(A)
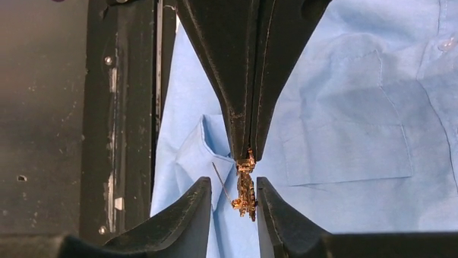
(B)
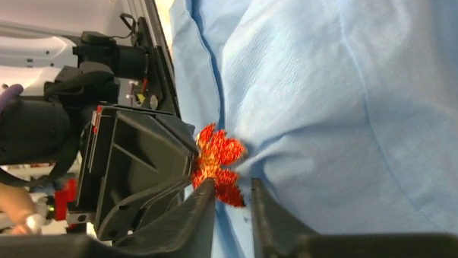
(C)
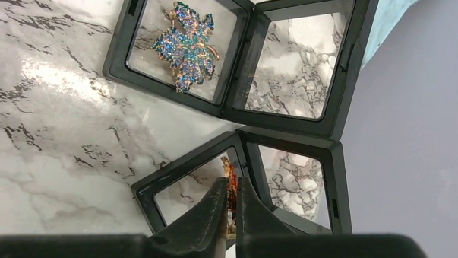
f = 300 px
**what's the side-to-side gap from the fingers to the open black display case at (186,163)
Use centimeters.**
2.7 cm to the left.

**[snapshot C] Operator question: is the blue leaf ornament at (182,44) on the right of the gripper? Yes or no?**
No.

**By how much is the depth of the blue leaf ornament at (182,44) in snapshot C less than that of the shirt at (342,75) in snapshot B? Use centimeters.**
2.2 cm.

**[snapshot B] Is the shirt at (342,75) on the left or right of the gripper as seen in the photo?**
Right.

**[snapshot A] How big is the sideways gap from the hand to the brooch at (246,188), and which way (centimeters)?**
0.7 cm to the right.

